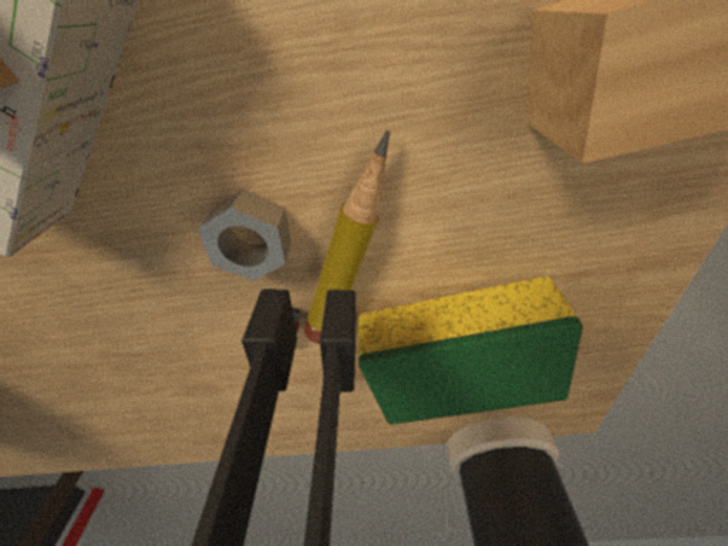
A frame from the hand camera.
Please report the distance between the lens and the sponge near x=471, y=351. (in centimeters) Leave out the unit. 15.5
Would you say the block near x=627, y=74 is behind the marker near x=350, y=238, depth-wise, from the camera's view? No
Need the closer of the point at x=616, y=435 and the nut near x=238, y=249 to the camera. nut near x=238, y=249
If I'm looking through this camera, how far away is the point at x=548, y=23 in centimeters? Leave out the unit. 9.4
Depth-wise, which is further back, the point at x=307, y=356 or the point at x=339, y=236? point at x=307, y=356
